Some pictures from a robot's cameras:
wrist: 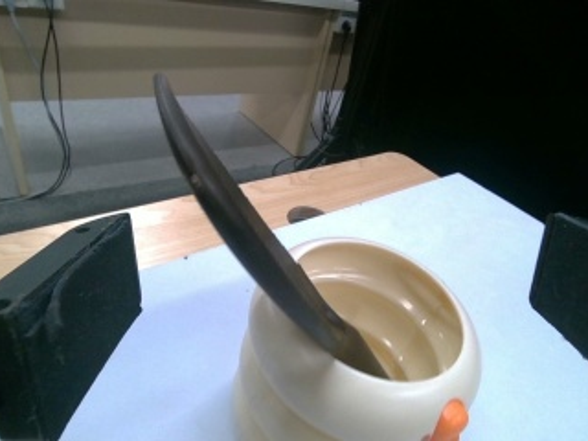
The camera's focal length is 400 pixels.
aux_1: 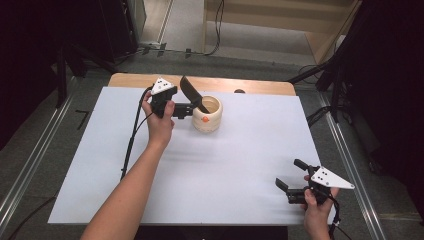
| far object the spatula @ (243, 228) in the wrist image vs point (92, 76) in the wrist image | point (92, 76) in the wrist image |
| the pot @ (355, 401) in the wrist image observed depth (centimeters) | 14.2 |
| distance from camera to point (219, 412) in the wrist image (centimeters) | 22.2 |
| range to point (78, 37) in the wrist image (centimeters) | 117.4 |
